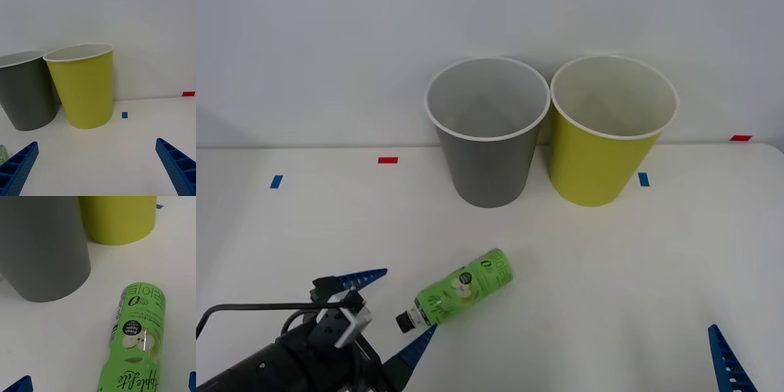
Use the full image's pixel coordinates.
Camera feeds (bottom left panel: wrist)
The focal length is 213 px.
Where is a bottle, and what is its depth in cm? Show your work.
Location: (135, 357)
Opposite edges: (103, 367), (159, 379)
Apparent size = √((159 − 103)² + (379 − 367)²) = 57 px
Physical size ≈ 6.0 cm
Depth = focal length × physical size / apparent size = 213 × 6.0 / 57 = 22.4 cm
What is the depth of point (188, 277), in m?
0.36
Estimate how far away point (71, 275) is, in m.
0.37
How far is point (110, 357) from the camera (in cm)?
22.5
